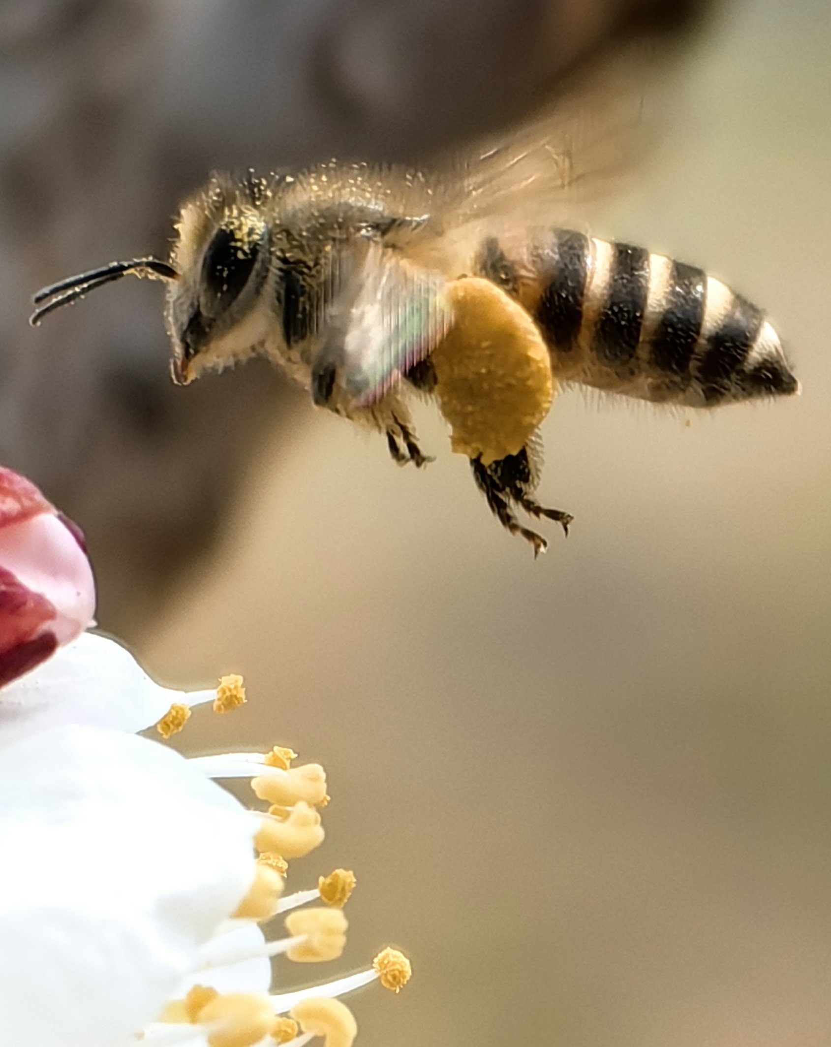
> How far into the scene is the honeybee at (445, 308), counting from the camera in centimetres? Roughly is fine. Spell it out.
four centimetres
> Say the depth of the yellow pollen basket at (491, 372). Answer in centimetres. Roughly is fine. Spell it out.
four centimetres
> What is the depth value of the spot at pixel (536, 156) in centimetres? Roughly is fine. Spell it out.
four centimetres
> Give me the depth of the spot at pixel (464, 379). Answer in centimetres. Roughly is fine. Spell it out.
four centimetres
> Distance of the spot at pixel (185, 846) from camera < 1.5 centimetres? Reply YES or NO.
NO
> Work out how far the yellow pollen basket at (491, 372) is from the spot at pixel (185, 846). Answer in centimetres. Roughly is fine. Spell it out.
one centimetre
